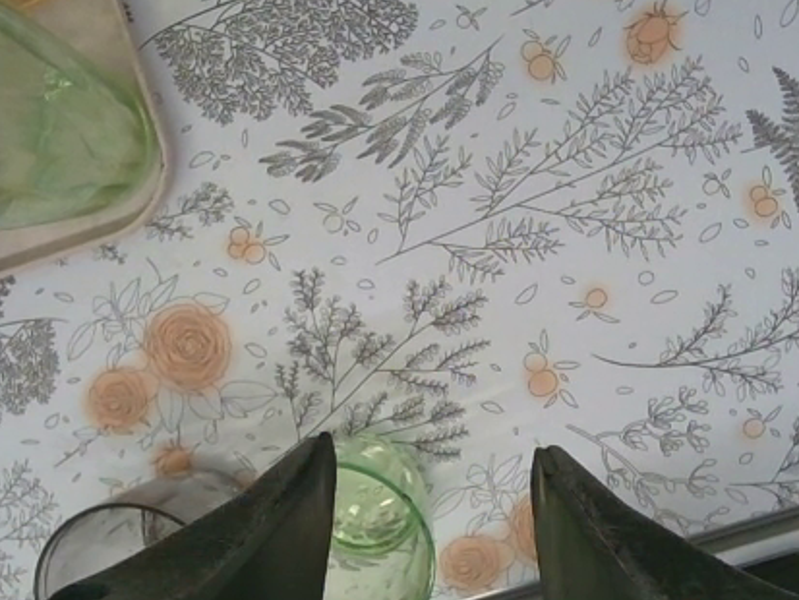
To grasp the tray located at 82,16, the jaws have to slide left.
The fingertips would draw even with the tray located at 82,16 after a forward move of 0.228 m.
